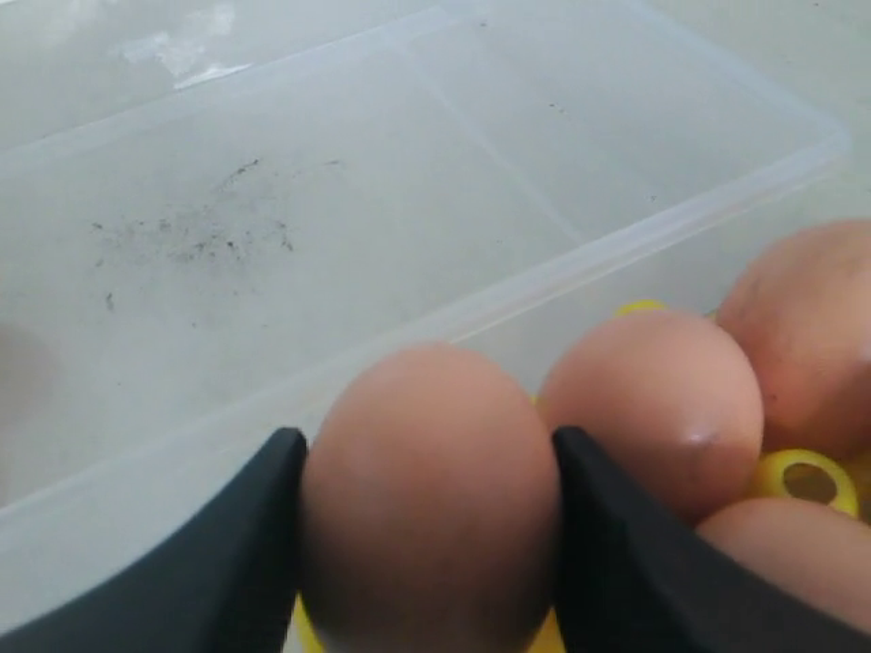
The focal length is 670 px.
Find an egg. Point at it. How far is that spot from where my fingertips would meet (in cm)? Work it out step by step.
Where the fingertips would meet: at (429, 477), depth ≈ 12.0 cm
Egg: at (430, 489), depth ≈ 9.0 cm
Forward = object depth - fingertip depth = 9.0 - 12.0 = -3.0 cm
Right of the fingertips ≈ 0.0 cm
Down from the fingertips ≈ -0.7 cm
Total distance = √(forward² + right² + down²) = √((-3.0)² + 0.0² + (-0.7)²) = 3.1 cm
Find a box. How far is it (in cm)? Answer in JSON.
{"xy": [261, 193], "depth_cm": 27.1}
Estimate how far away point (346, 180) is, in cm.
27.2
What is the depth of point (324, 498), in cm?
9.5
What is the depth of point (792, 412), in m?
0.141
